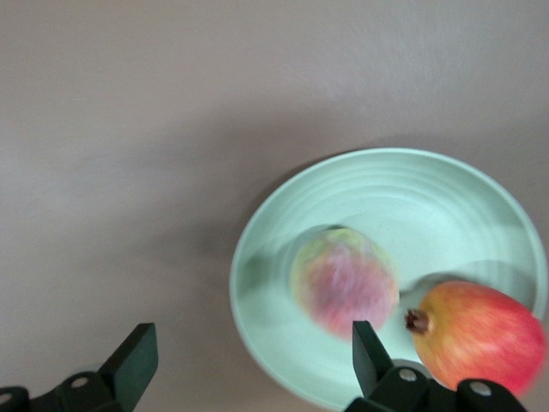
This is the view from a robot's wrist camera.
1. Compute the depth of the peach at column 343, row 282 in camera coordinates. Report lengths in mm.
214
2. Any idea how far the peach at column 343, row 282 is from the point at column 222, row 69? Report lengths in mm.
172
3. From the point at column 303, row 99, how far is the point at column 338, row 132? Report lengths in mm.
35
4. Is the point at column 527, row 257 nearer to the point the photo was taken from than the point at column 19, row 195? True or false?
True
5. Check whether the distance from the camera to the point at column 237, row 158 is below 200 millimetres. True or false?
False
